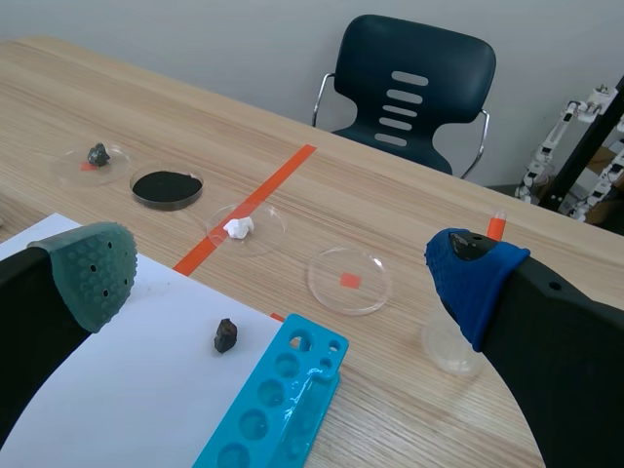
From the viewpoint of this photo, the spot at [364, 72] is 113.3 cm away.
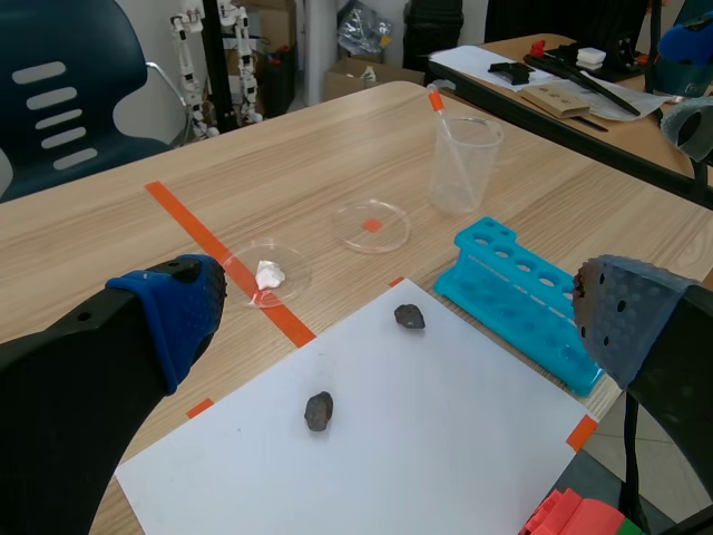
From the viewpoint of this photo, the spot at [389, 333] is 39.9 cm away.
